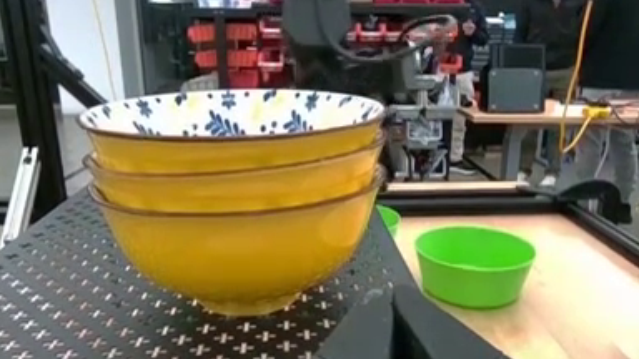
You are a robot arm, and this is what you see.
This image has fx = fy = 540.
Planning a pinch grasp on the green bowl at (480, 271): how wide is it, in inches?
4.2 in
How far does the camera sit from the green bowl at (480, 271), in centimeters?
51.4 cm
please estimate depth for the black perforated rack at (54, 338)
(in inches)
8.4 in
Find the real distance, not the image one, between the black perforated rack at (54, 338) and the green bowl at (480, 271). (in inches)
15.5 in
